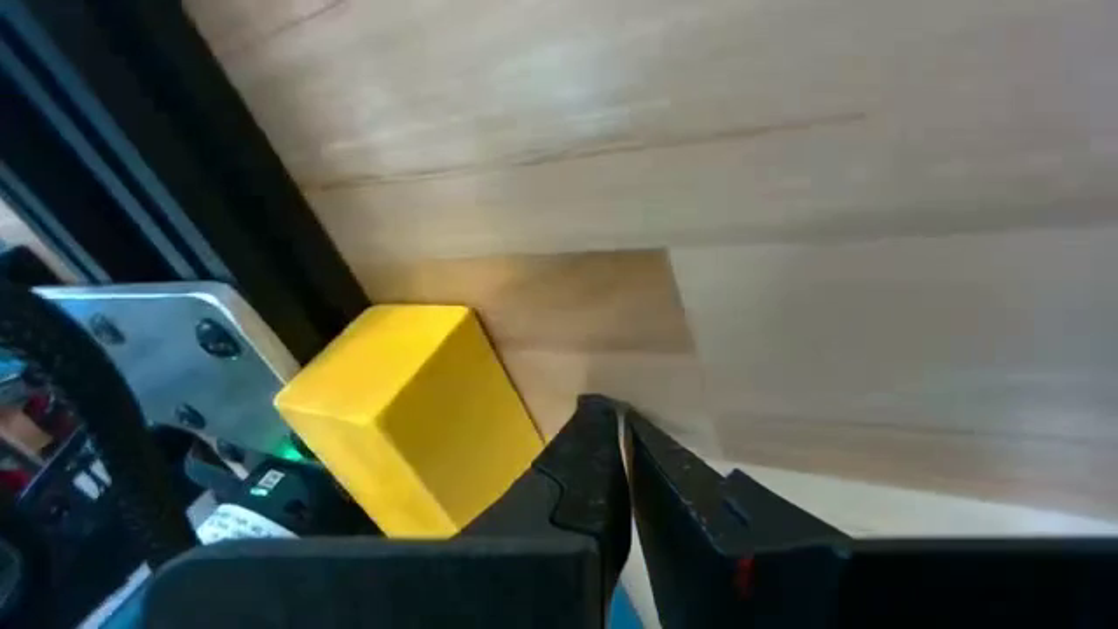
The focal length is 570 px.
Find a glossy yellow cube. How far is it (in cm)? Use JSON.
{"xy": [416, 414], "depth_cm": 9.5}
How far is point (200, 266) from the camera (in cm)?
10.6
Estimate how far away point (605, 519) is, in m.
0.064
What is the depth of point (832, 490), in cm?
9.6
